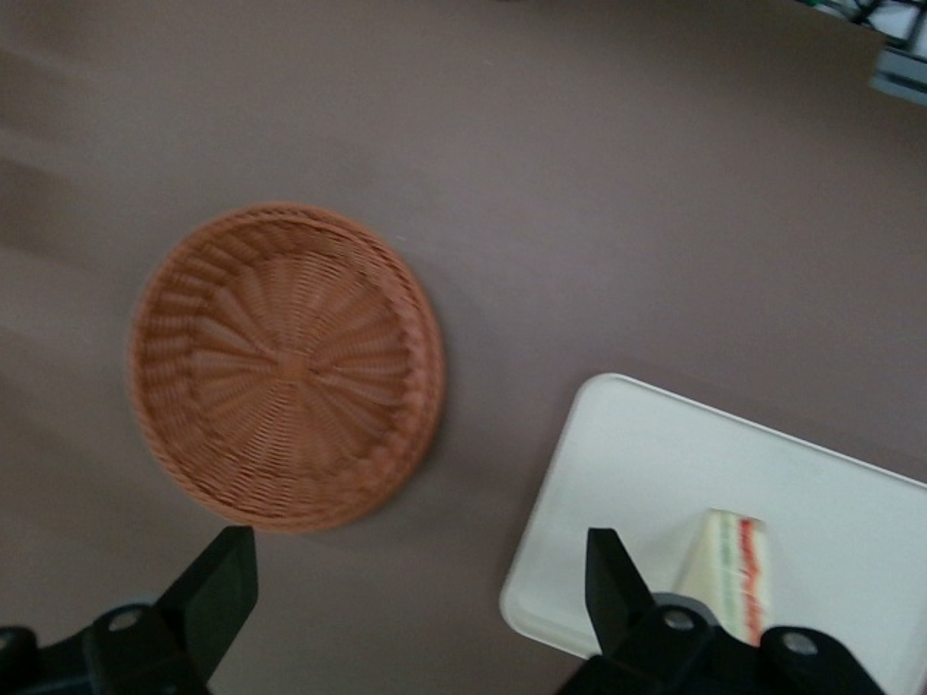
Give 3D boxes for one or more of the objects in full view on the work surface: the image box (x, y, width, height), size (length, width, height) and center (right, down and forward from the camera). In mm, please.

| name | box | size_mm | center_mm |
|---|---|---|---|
| brown wicker basket | [130, 204, 315, 327] | [283, 280, 57] | [-158, 20, 523] |

